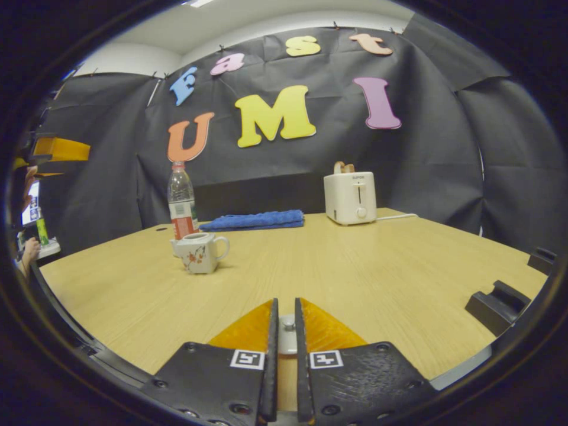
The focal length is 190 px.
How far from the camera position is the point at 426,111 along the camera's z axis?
0.536 meters

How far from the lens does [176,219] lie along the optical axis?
1.230 ft

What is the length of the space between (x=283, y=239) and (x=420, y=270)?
0.319 meters

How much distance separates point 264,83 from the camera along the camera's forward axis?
2.480ft

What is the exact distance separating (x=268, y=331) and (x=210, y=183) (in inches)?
34.04

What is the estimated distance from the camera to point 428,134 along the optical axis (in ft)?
1.849

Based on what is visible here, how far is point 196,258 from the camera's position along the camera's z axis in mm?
286

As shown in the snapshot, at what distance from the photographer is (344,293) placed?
205 millimetres

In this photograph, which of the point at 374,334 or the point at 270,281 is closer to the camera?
the point at 374,334

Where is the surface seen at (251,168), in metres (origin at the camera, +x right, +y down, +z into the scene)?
(-0.144, -0.219, 0.809)

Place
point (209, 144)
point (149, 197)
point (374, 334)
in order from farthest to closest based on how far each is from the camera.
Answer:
point (149, 197) > point (209, 144) > point (374, 334)

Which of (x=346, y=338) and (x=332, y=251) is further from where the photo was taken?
(x=332, y=251)

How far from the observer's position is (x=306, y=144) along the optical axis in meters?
0.738

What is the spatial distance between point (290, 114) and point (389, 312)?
0.850m

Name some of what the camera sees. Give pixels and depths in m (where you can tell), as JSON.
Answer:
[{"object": "toaster", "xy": [349, 196], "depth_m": 0.515}, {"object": "blue towel", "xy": [254, 220], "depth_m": 0.614}, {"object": "teapot lid", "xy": [287, 338]}]

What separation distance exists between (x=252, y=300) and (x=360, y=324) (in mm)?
129

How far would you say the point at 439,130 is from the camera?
0.533 metres

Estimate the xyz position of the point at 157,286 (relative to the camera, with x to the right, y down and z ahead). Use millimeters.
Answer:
(-212, 135, 244)
